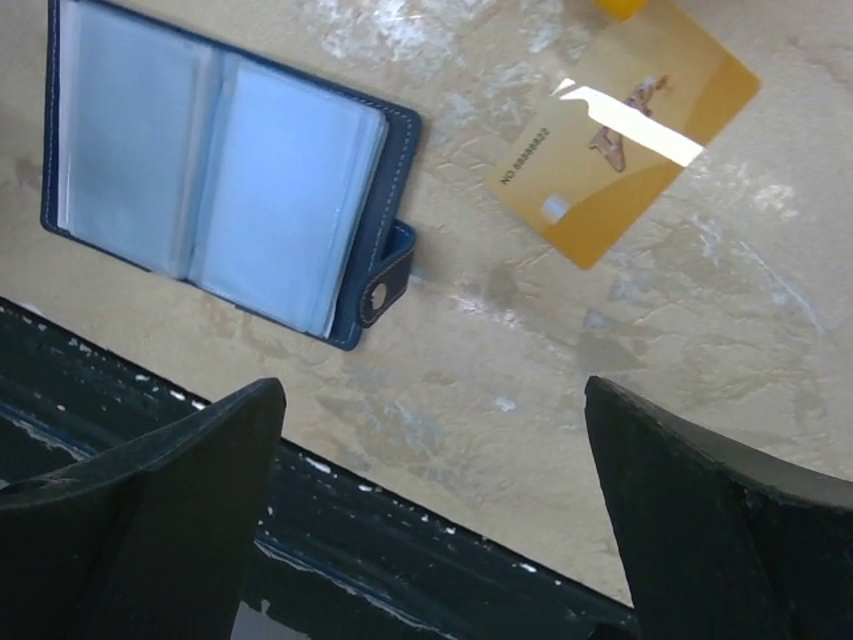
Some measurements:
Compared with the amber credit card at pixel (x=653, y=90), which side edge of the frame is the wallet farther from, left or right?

Right.

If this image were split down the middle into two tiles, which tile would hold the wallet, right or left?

Left.

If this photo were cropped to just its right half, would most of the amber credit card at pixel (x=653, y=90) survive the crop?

Yes.

